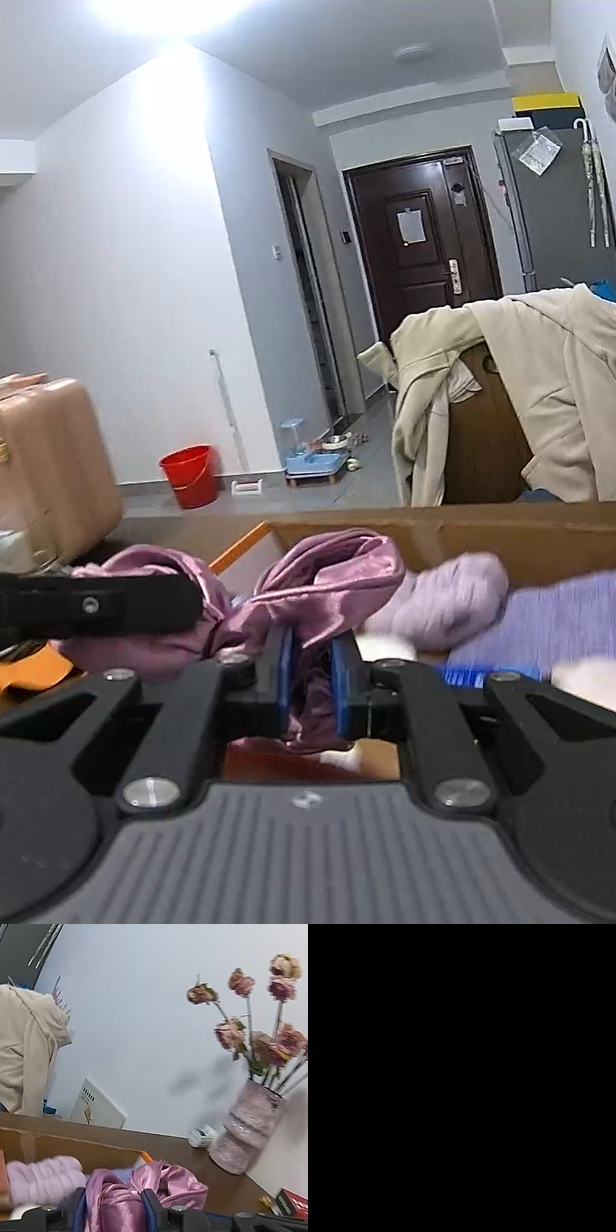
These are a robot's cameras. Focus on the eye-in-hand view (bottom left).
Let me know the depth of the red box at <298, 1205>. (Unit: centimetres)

57.7 cm.

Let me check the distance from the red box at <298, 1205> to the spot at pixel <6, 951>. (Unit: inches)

113.7 in.

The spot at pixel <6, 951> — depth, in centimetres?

237.7 cm.

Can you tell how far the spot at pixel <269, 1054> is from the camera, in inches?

25.3 in.

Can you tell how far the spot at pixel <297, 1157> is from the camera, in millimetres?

712 mm.

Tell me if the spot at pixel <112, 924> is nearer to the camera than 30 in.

Nope.

